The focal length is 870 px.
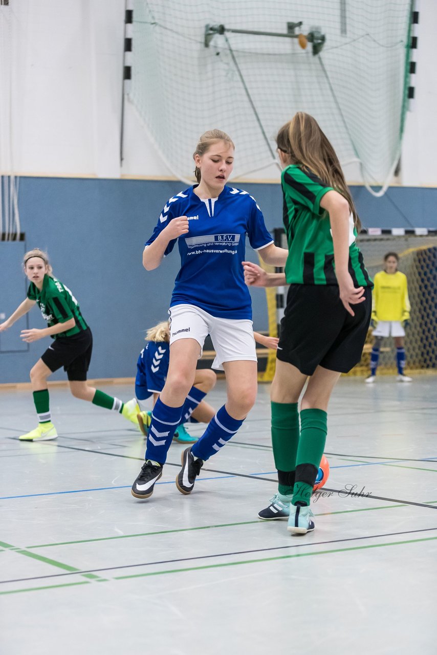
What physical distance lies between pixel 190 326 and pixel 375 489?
1135 mm

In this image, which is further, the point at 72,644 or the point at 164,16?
the point at 164,16

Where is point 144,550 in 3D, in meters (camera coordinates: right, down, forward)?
(-0.24, 0.73, 2.83)

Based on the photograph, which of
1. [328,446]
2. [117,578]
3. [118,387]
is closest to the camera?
[117,578]

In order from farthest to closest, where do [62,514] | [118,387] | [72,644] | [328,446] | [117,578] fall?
[118,387] > [328,446] > [62,514] > [117,578] > [72,644]

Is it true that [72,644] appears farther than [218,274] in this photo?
No

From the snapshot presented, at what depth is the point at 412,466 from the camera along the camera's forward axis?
451 cm

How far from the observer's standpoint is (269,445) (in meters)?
5.62

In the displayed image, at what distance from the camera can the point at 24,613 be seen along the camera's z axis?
219 centimetres

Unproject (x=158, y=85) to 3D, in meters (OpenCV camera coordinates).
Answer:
(-0.86, -3.46, 12.38)

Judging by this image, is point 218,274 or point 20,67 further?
point 20,67

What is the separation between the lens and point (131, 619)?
6.91ft

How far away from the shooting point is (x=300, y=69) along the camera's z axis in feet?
44.5

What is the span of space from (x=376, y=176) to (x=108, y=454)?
9.67 metres

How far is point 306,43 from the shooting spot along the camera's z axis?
43.7 ft

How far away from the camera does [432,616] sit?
2.09 metres

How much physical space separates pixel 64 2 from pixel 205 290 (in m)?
9.80

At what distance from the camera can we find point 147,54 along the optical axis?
12305 mm

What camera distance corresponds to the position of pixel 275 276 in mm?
3453

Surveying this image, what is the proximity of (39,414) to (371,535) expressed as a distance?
3.83 meters

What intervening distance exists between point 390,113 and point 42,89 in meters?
5.38

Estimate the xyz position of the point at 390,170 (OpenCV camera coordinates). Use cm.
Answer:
(267, -244, 1344)

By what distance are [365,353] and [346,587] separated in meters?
11.7
